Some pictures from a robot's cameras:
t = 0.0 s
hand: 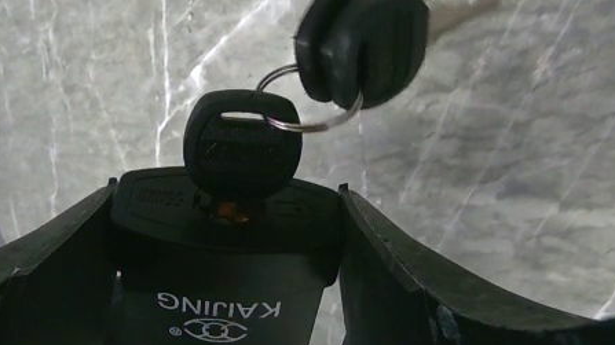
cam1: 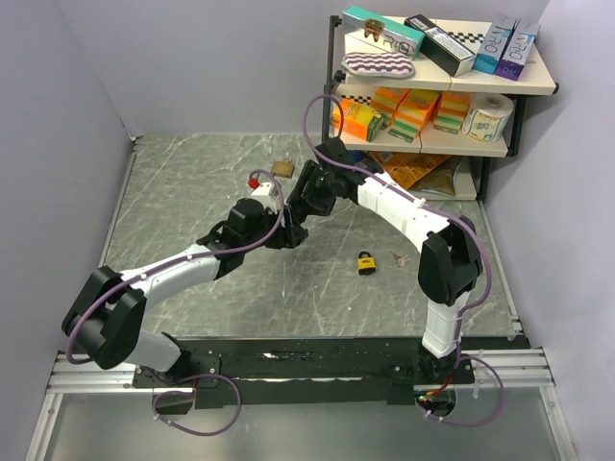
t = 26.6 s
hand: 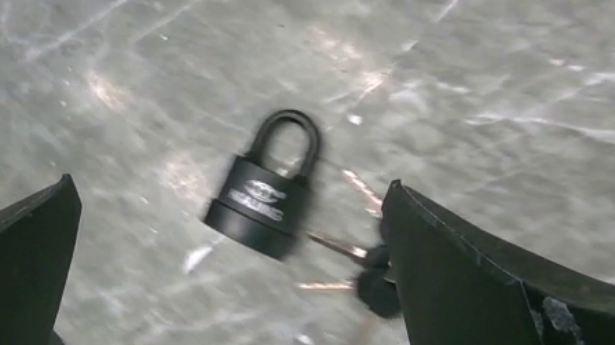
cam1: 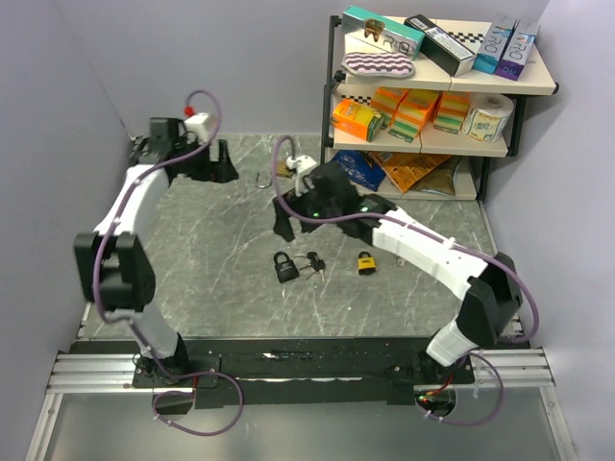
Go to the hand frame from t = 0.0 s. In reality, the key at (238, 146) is 28 millimetres wide.
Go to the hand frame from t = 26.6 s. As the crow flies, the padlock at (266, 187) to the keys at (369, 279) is 82 millimetres.
